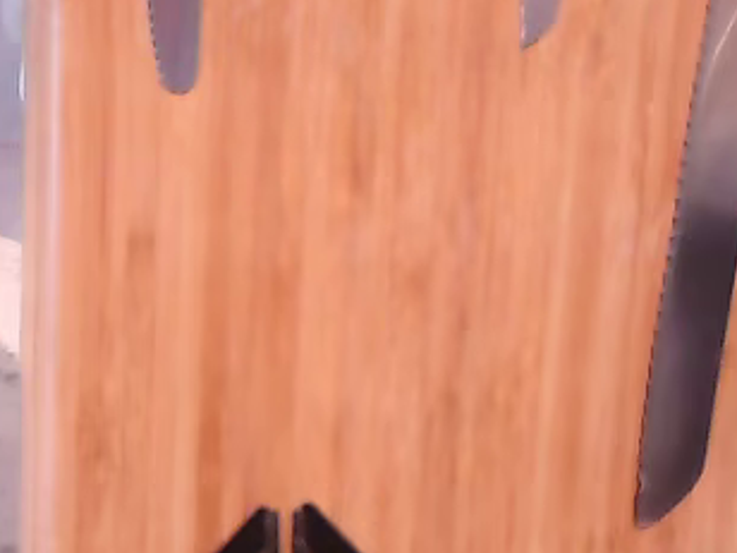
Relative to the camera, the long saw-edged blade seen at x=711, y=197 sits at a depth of 362 mm.
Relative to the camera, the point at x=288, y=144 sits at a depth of 282 mm.
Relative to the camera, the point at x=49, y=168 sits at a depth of 253 mm.
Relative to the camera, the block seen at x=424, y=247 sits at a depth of 308 mm.
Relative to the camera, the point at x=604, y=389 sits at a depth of 351 mm.
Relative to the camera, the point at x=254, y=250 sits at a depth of 281 mm.
